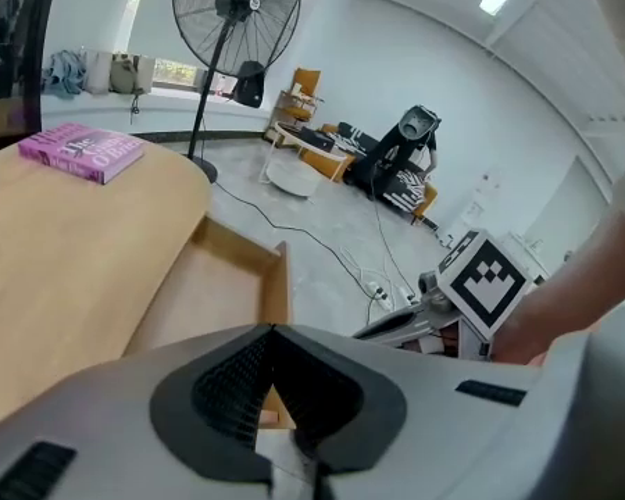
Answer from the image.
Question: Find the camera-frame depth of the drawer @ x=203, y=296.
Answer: ~357 millimetres

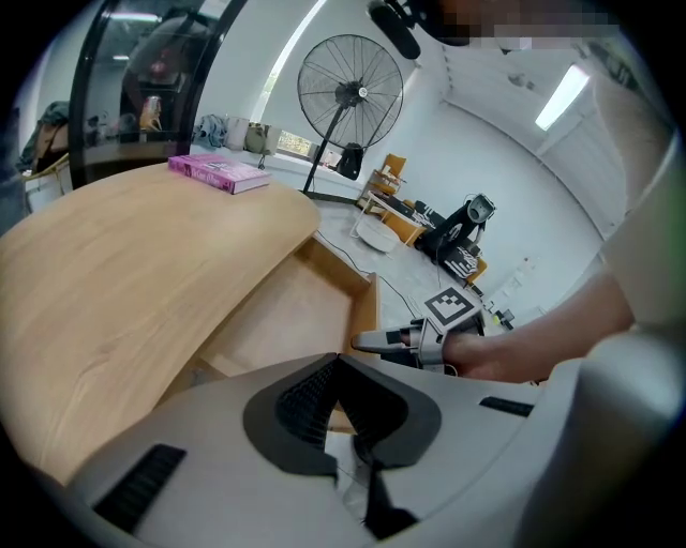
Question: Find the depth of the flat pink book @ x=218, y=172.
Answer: ~268 millimetres

